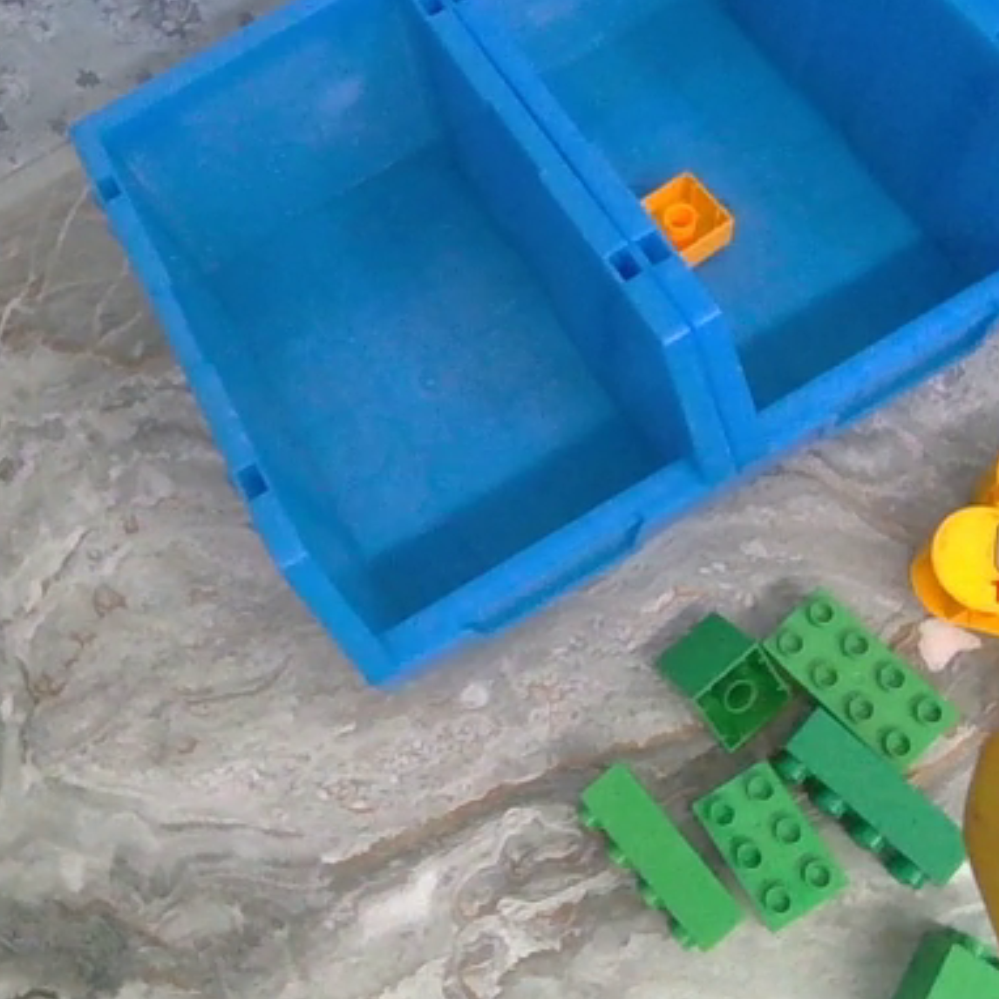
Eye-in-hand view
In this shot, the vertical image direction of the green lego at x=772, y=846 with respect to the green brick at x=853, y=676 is down.
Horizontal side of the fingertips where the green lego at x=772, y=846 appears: right
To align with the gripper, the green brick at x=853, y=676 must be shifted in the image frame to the left.
